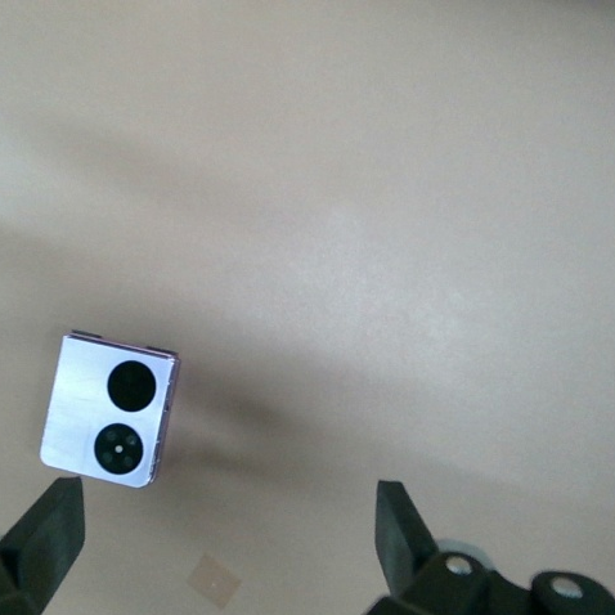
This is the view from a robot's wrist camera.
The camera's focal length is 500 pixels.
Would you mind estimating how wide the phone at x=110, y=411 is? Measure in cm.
I'd put it at 7.6 centimeters.

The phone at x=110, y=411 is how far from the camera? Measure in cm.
31.3 centimeters, roughly.

